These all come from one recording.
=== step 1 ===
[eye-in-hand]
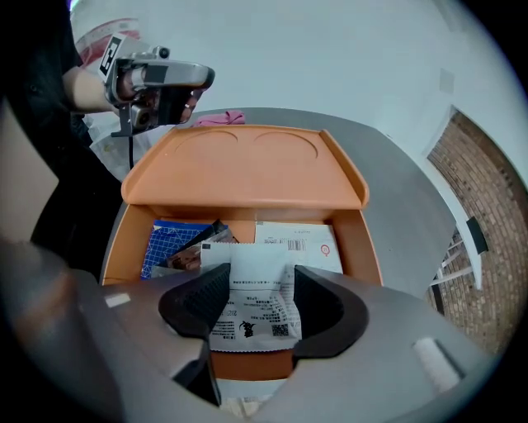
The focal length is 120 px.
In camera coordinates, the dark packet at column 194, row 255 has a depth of 11 cm.
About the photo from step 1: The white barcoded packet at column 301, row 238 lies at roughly 13 cm from the camera.
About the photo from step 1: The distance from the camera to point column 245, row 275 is 10 cm.
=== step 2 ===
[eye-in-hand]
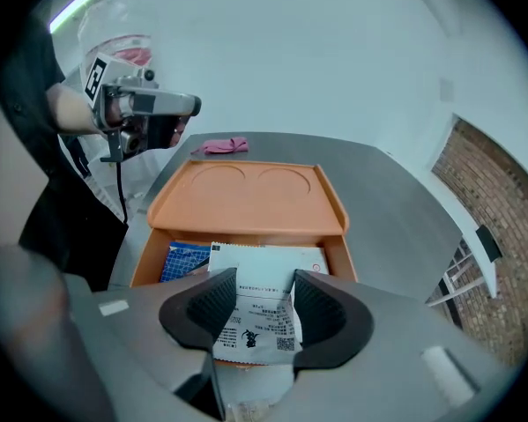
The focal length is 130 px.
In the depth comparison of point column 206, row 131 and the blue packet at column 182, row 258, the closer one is the blue packet at column 182, row 258.
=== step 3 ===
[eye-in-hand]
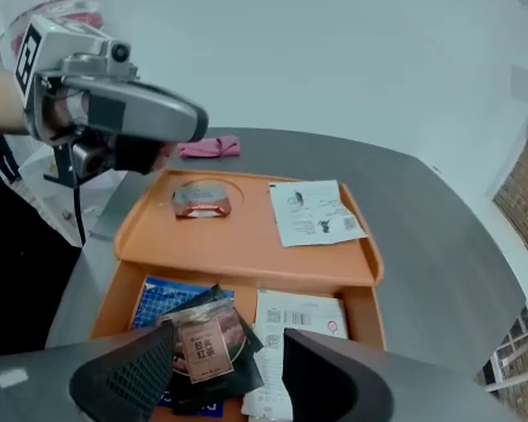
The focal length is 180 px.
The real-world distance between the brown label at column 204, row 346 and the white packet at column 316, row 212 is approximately 17 cm.
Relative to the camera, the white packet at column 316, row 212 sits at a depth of 19 cm.
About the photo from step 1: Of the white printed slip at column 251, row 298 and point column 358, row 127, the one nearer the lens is the white printed slip at column 251, row 298.
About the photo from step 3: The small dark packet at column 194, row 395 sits 9 cm from the camera.
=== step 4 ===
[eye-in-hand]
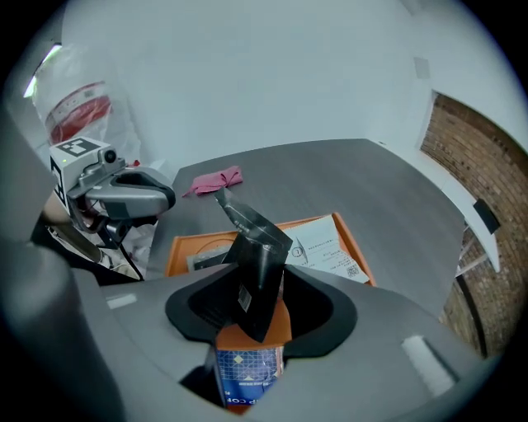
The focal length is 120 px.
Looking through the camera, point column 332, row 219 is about 15 cm away.
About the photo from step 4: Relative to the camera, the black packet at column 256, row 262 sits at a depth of 9 cm.
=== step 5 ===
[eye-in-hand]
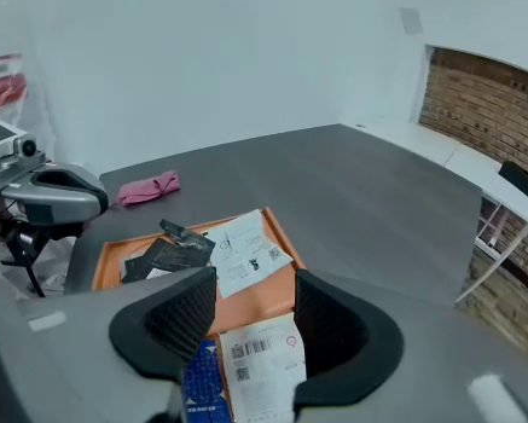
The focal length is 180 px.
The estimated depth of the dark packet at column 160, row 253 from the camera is 20 cm.
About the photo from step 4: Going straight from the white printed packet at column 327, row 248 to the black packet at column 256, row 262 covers 8 cm.
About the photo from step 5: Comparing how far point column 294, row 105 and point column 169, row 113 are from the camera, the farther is point column 294, row 105.
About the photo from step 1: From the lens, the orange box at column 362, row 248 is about 10 cm away.
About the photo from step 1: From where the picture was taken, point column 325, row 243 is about 13 cm away.
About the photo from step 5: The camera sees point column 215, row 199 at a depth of 42 cm.
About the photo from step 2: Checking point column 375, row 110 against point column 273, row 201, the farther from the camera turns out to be point column 375, row 110.
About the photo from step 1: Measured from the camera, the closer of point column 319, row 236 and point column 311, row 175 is point column 311, row 175.
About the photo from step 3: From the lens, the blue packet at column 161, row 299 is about 15 cm away.
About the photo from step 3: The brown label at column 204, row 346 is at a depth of 13 cm.
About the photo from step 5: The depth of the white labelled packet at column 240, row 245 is 21 cm.
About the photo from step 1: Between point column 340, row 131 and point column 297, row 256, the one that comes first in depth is point column 297, row 256.
